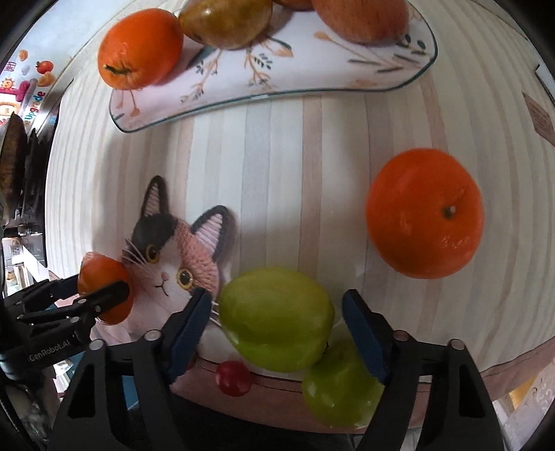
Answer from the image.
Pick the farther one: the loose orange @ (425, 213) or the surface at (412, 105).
surface at (412, 105)
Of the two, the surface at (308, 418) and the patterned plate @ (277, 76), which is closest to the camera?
patterned plate @ (277, 76)
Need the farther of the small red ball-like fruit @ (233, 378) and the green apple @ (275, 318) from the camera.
small red ball-like fruit
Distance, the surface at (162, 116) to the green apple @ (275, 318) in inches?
5.8
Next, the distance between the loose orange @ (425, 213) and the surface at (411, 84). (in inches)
4.1
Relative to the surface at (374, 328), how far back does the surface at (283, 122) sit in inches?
1.9
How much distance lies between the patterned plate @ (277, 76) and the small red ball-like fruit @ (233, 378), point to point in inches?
8.1
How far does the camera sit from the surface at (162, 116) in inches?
4.6
